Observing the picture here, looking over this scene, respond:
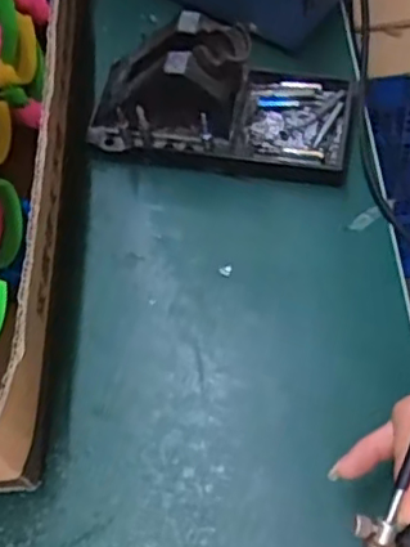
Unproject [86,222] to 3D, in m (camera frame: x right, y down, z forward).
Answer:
(-0.070, -0.030, 0.453)

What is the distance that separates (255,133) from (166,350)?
0.15 meters

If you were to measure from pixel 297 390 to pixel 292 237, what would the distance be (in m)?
0.10

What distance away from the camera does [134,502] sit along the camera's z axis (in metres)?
0.37

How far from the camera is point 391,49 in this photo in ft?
2.40

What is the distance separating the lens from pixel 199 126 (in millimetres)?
447

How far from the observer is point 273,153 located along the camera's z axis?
1.498 feet

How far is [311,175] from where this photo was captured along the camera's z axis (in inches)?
17.60

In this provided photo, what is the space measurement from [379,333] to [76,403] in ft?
0.55

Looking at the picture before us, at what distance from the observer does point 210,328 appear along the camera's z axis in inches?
16.33

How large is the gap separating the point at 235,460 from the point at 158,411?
4.9cm

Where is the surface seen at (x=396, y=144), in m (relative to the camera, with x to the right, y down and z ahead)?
(0.247, -0.164, 0.951)

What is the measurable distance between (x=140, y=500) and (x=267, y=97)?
0.849 feet

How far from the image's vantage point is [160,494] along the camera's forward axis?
37.1cm

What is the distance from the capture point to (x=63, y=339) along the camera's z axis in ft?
1.36

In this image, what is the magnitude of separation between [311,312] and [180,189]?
11.7 cm

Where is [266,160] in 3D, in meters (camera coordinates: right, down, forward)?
(0.038, -0.069, 0.455)

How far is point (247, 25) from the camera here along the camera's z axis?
1.668 ft
